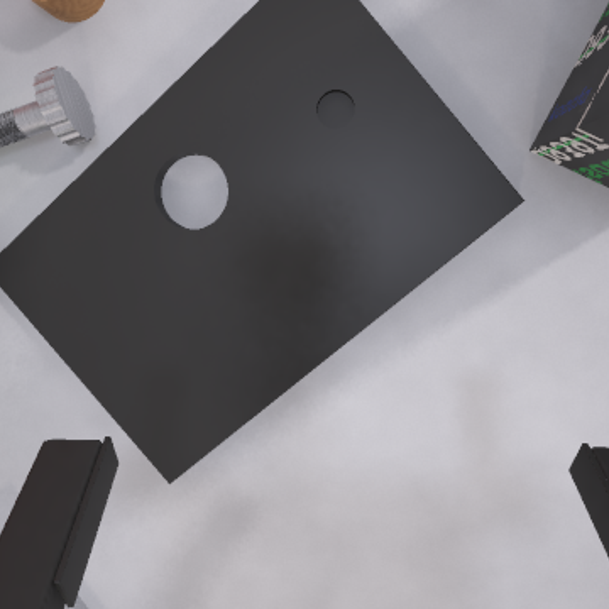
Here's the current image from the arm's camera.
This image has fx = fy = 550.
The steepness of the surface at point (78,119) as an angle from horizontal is 89 degrees.
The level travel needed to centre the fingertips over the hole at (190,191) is 9.0 cm.
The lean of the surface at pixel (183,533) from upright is 90 degrees.
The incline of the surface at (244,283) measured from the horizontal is 0 degrees.
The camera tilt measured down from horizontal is 81 degrees.
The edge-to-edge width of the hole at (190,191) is 3.1 cm.
